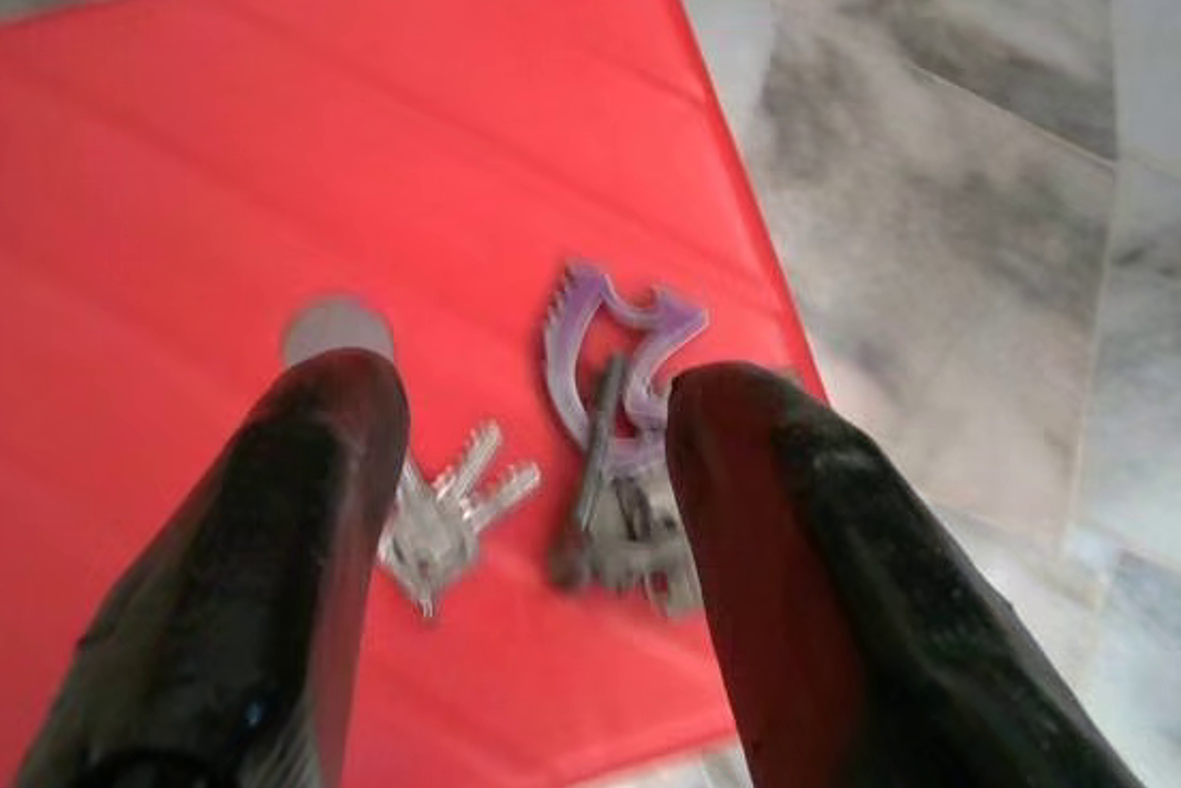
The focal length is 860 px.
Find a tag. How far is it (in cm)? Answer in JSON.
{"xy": [608, 343], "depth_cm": 25.0}
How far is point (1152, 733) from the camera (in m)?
0.644
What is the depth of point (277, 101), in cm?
26.8
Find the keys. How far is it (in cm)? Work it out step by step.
Pixel: (454, 514)
Edge pixels: (391, 574), (501, 440)
Apparent span = sqrt((501 - 391)^2 + (574 - 440)^2) = 173 px
Real span: about 4.7 cm
Depth = focal length * real span / apparent span = 860 * 4.7 / 173 = 23.4 cm
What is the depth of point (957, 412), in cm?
69.4
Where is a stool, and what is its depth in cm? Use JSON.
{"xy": [135, 255], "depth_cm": 25.7}
